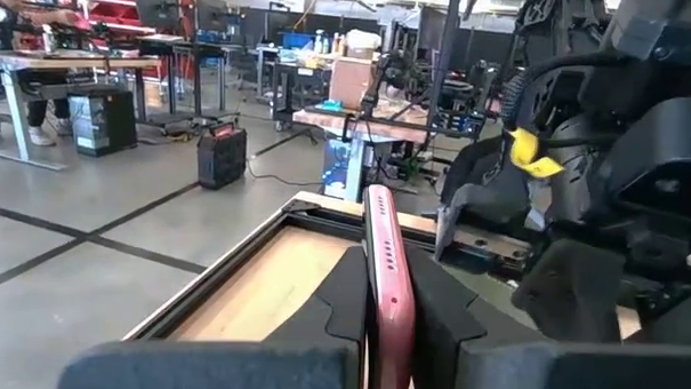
> Work out how far the spot at (x=43, y=320) is from the camera's viewpoint. In m, please.
Around 1.38 metres
> So which is further, the spot at (x=355, y=291) or the spot at (x=655, y=79)?
The spot at (x=655, y=79)
> Give the depth of the spot at (x=93, y=268) relative to the camera. In m, please.
Around 1.71 metres
> What's the z-distance of the spot at (x=38, y=166) from the camera? In m, please.
Around 2.72 metres
> Is it the case that the spot at (x=351, y=72) is closer to the camera than the spot at (x=62, y=315)? Yes or no?
No
> How far apart, point to point, are the spot at (x=93, y=268) and the spot at (x=62, y=315)? In m, please.
Around 0.33 metres
